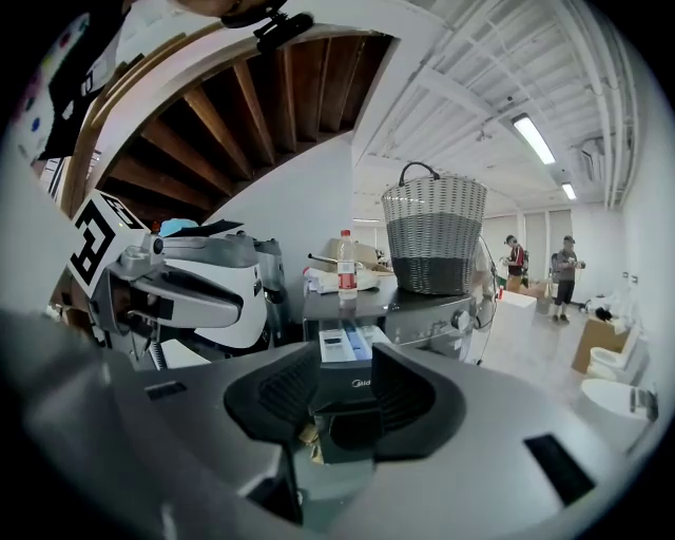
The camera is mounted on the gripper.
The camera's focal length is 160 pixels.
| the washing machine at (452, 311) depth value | 43.3 centimeters. |
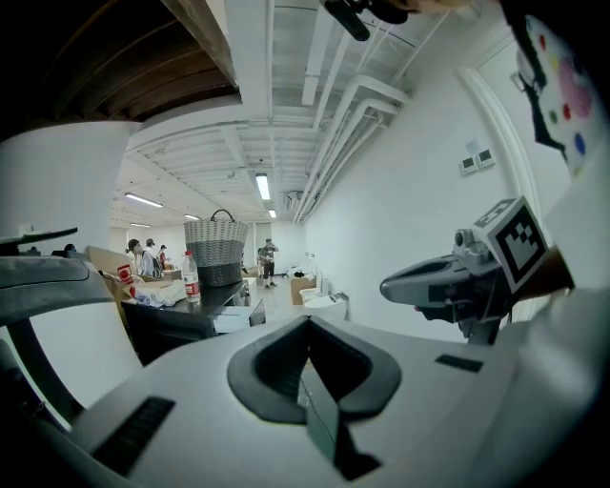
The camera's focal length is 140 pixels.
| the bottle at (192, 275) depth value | 52.3 centimeters. |
